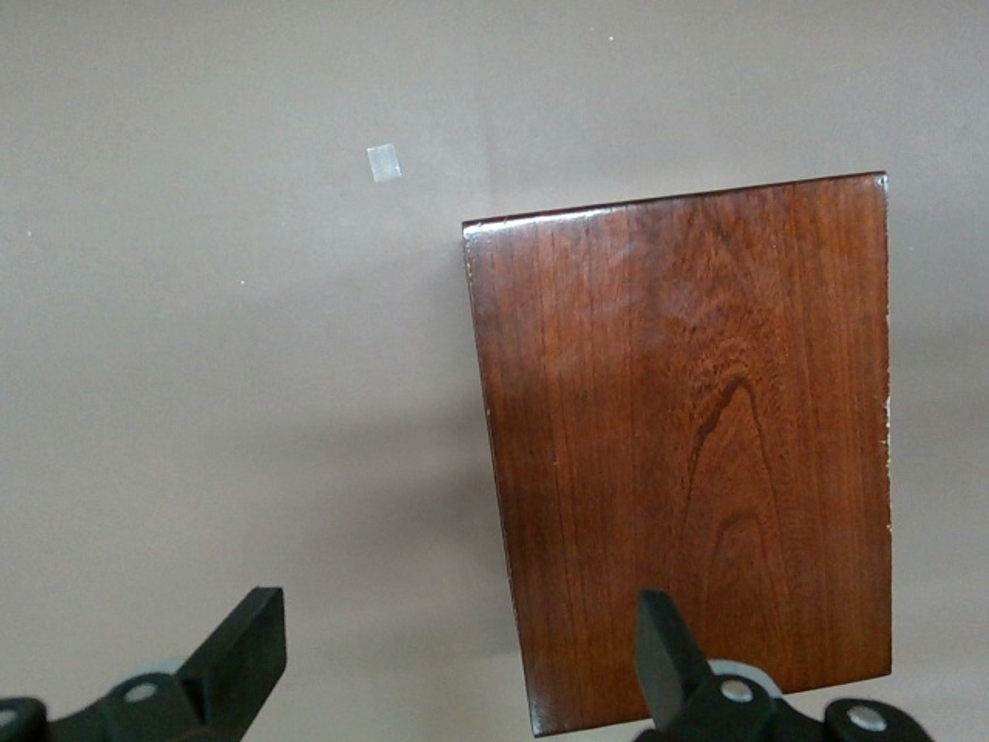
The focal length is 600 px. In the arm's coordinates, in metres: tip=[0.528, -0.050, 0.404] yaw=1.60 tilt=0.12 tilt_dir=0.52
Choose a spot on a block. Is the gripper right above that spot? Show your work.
Block: pixel (685, 348)
Going straight down, the gripper lands at: (462, 360)
Offset right in the image ≈ 0.136 m
Offset up in the image ≈ 0.037 m
Image right, in the arm's axes = (cos(yaw), sin(yaw)) = (cos(1.60), sin(1.60)) = (-0.029, 1.000)
Image up, in the arm's axes = (-sin(yaw), cos(yaw)) = (-1.000, -0.029)
Move = offset right × image right + offset up × image up = 0.136 × (-0.029, 1.000) + 0.037 × (-1.000, -0.029) = (-0.041, 0.135) m
New position = tip + move = (0.528, -0.050) + (-0.041, 0.135) = (0.487, 0.085) m
Length of the move = √((-0.041)² + 0.135²) = 0.141 m
Lined up (within 0.02 m)? 0.141 ≥ 0.02, so no
